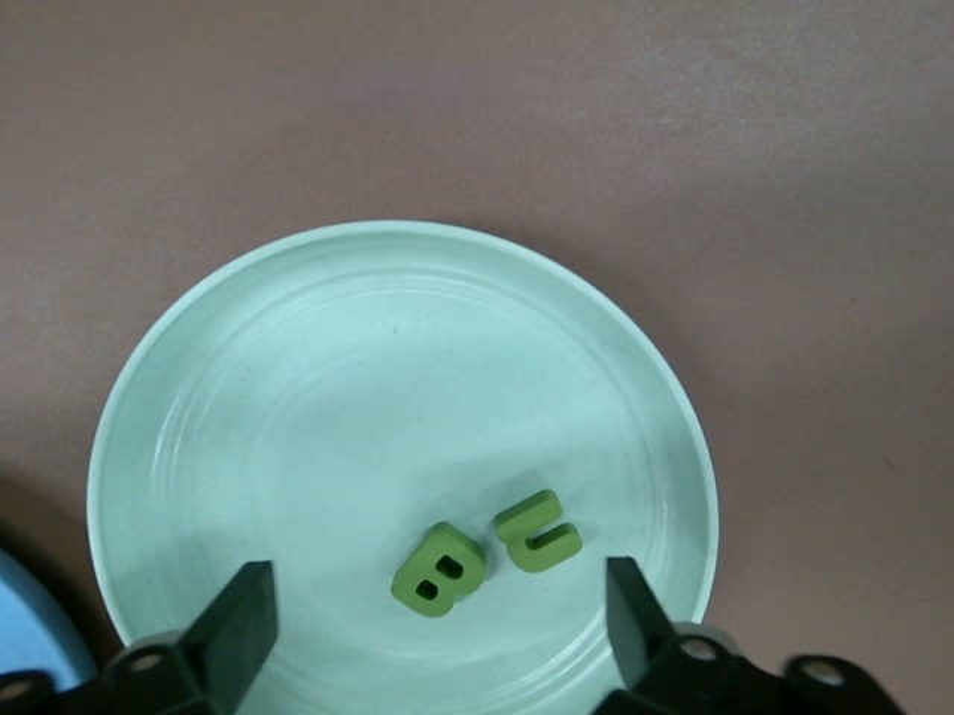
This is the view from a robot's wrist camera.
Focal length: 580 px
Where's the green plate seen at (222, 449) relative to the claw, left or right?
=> left
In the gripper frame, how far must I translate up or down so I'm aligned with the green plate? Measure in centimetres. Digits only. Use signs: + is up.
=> +2.5
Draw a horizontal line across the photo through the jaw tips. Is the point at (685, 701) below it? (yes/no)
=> Yes.
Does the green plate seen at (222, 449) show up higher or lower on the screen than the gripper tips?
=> Higher.
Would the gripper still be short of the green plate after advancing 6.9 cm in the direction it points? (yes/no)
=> No.
